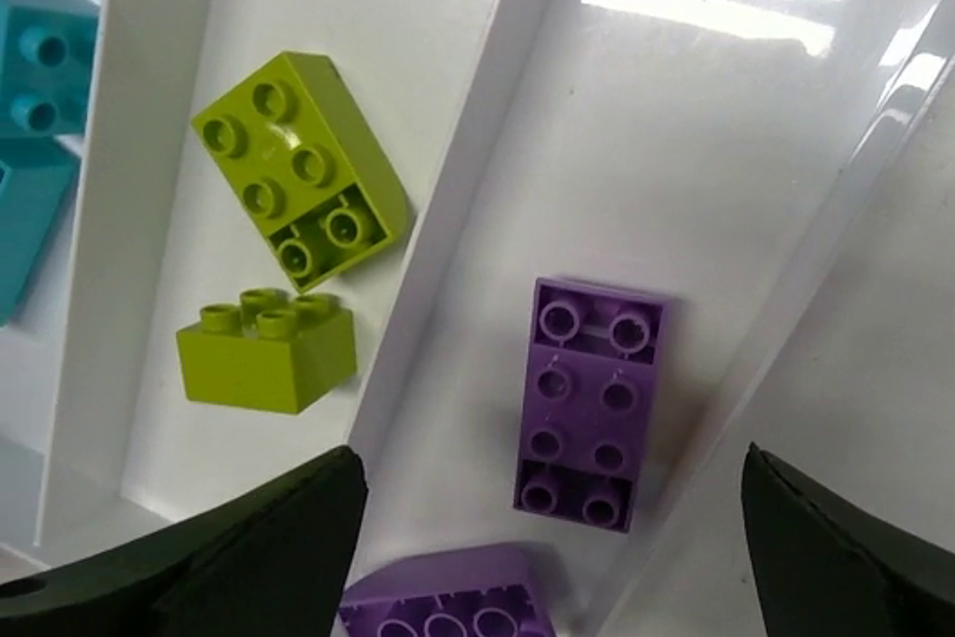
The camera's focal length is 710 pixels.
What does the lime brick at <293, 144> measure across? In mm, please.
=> 36 millimetres, roughly.
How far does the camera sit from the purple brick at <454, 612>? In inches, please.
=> It's 8.0 inches away.
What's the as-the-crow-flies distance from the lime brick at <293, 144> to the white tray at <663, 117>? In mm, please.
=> About 86 millimetres, straight-line.
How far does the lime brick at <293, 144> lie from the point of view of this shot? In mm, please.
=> About 164 millimetres from the camera.
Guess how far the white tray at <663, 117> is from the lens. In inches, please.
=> It's roughly 6.5 inches from the lens.
